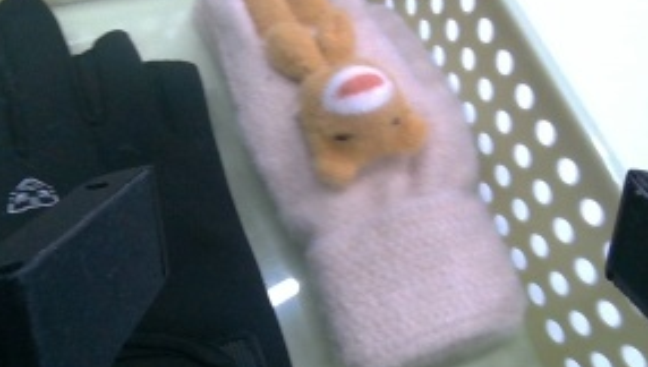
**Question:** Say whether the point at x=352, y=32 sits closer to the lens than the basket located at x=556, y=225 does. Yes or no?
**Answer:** no

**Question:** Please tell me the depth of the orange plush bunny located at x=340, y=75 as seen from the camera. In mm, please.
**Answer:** 170 millimetres

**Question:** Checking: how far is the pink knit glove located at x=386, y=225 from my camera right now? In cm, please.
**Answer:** 17.0 centimetres

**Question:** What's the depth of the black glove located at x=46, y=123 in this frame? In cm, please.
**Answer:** 18.6 centimetres

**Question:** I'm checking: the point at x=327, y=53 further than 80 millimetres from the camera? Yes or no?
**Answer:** yes

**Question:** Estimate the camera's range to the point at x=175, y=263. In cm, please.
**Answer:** 16.8 centimetres

